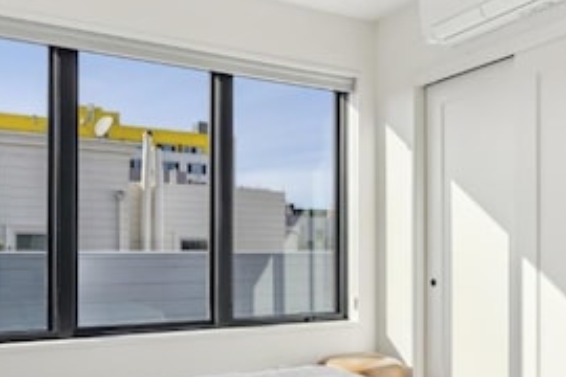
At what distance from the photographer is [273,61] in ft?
12.8

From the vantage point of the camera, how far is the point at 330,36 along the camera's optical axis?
13.5 feet

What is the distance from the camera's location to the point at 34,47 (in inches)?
133

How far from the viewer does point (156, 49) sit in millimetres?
3587

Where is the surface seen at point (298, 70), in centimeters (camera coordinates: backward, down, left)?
(-403, -71, -10)

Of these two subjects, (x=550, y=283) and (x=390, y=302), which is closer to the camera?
(x=550, y=283)

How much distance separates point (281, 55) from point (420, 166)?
107cm

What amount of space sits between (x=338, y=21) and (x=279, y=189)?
3.66 ft

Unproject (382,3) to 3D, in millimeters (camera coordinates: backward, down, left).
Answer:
(-3984, -1097, -603)

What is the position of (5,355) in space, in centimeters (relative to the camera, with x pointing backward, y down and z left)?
(-303, 81, 134)

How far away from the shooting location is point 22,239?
10.8 feet

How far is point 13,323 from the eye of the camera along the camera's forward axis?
321 centimetres

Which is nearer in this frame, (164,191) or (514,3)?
(514,3)

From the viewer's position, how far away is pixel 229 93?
388 cm

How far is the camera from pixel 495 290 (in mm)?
3364

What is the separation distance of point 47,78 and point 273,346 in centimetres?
193

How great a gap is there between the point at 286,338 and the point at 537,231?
1588 mm

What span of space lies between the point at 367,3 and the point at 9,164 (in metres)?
2.24

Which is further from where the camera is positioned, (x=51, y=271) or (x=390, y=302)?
(x=390, y=302)

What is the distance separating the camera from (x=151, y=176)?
3.67 meters

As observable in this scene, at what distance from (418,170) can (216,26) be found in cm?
145
